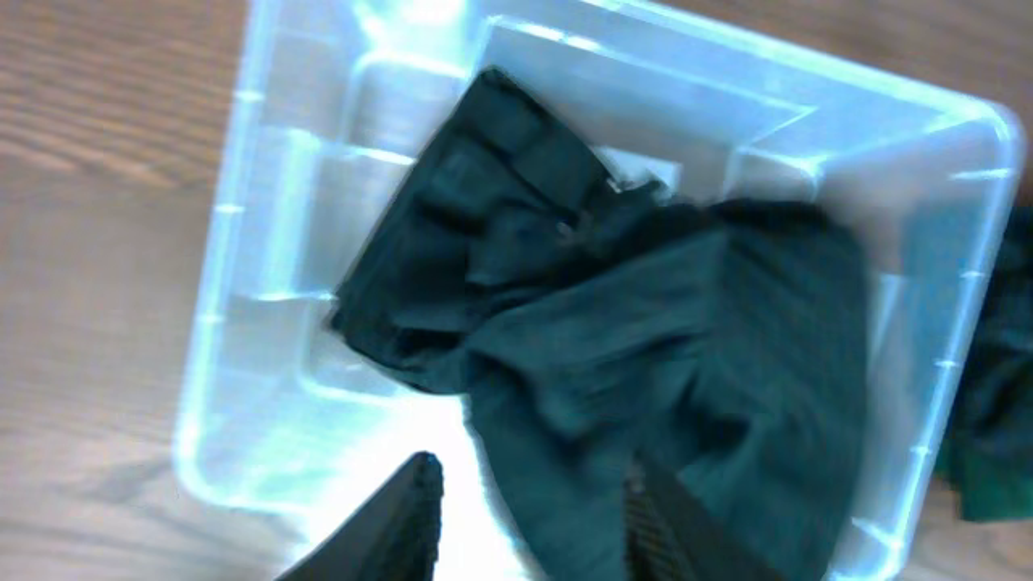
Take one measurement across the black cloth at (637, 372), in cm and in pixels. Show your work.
Actual size ≈ 32.9 cm
Endpoints: (363, 253), (857, 468)
Apparent size = √((857 − 363)² + (468 − 253)²) = 539 px
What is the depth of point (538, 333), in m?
0.28
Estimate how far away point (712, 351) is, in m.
0.30
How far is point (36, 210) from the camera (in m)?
0.34
